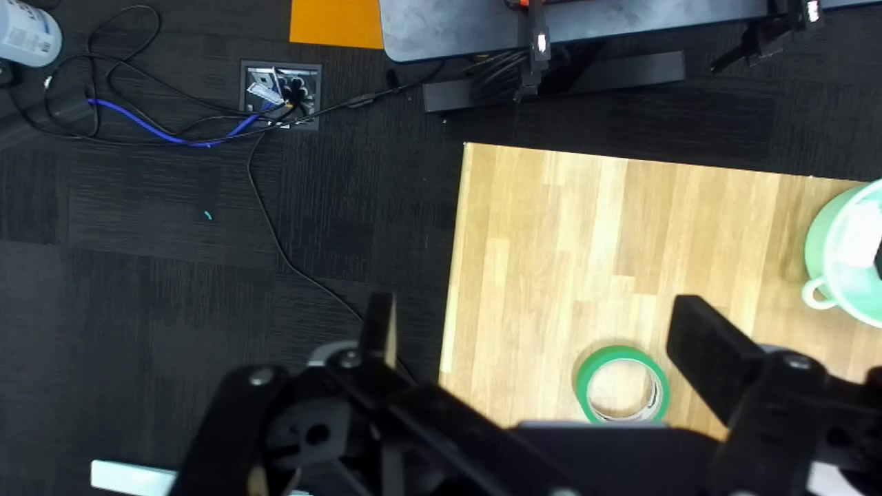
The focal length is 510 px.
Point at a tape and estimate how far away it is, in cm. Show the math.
Position in the image: (614, 353)
Endpoints: (574, 385), (667, 381)
Span in the image = sqrt((667 - 574)^2 + (385 - 381)^2) = 93 px
Physical span ≈ 10.3 cm
Depth = focal length * physical span / span in the image = 510 * 10.3 / 93 = 56.5 cm
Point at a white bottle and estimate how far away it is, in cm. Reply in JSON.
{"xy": [29, 26], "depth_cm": 128.3}
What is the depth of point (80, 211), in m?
1.45
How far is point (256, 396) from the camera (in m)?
0.10
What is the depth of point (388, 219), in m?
1.36
